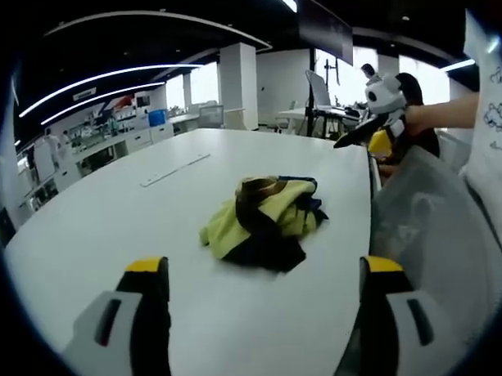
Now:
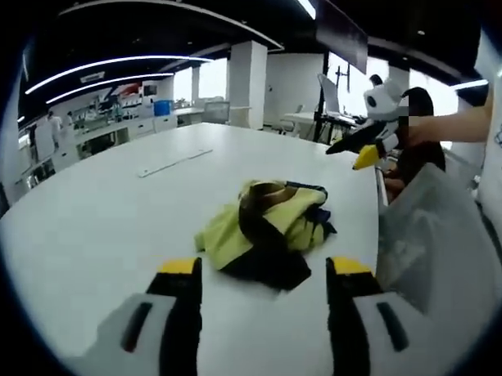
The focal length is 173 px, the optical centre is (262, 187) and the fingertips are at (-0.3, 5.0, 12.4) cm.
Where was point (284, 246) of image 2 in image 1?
[278, 233]
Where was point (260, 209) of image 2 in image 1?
[255, 202]
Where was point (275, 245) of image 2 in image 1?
[270, 233]
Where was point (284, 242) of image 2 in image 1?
[278, 229]
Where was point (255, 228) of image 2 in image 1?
[251, 219]
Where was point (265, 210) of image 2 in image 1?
[259, 202]
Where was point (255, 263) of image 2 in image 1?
[253, 250]
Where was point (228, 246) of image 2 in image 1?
[229, 237]
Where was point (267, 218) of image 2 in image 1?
[261, 209]
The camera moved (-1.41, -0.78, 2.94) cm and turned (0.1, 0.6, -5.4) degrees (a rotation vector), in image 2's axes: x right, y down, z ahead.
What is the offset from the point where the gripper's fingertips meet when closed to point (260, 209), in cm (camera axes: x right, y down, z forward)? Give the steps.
In image 1: (255, 202)
Lens distortion: small
Corrected for the turn = (255, 202) rotated by (-0.1, -0.6, 5.4) degrees = (252, 202)
Shift in x = 252 - 260 = -8 px, too small to triangulate
Estimated depth ~ 22.5 cm
Right of the camera = (x - centre x) * depth / focal length = (260 - 262) * 22.5 / 173 = -0.3 cm
Down from the camera = (y - centre y) * depth / focal length = (209 - 187) * 22.5 / 173 = 2.9 cm
Offset = (right, down, depth) - fingertips = (-0.3, 2.9, 22.5) - (-0.3, 5.0, 12.4) = (0.0, -2.1, 10.1) cm
Would the fingertips close on that exact spot? no
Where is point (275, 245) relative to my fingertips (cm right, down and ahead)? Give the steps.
In image 1: (270, 233)
Lens distortion: too large to triangulate
Estimated depth ~ 18.9 cm
Right of the camera ~ 1.5 cm
Down from the camera ~ 6.6 cm
Offset = (right, down, depth) - fingertips = (1.5, 6.6, 18.9) - (-0.3, 5.0, 12.4) = (1.8, 1.6, 6.5) cm
Would the fingertips close on that exact spot? no
